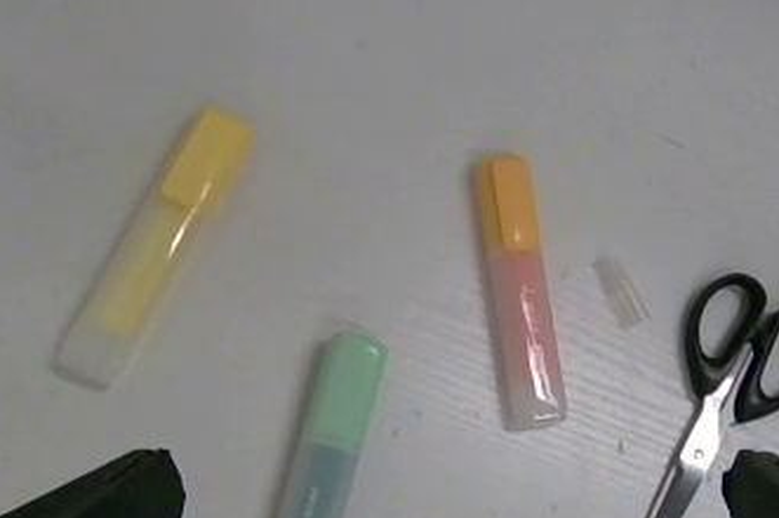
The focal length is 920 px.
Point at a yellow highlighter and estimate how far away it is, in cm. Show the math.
Pixel: (109, 330)
Opposite edges: (78, 381), (230, 115)
Size in the image = √((230 - 78)² + (381 - 115)²) = 306 px
Actual size ≈ 11.9 cm
Distance from the camera = focal length · actual size / size in the image = 920 · 11.9 / 306 = 35.8 cm
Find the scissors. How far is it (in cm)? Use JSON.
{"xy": [726, 373], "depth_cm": 41.2}
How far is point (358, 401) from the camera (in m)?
0.358
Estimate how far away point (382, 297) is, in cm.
38.1
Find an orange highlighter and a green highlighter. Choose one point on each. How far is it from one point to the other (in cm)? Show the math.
Orange highlighter: at (533, 384), depth ≈ 38.2 cm
Green highlighter: at (337, 413), depth ≈ 35.4 cm
Difference in the image plane ≈ 7.7 cm
Depth difference = 38.2 - 35.4 = 2.8 cm
Total distance = √(difference in the image plane² + depth difference²) = √(7.7² + 2.8²) = 8.2 cm
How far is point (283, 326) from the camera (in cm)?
36.8
